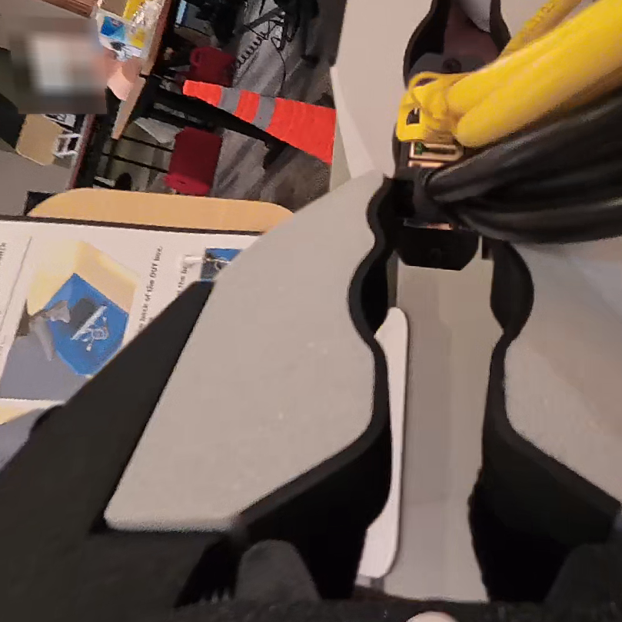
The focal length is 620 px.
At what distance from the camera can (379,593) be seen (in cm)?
53.6

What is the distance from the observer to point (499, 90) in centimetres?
7.9

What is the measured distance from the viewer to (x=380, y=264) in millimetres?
100

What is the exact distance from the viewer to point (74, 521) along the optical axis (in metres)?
0.07

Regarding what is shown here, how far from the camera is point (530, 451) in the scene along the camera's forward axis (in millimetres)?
68
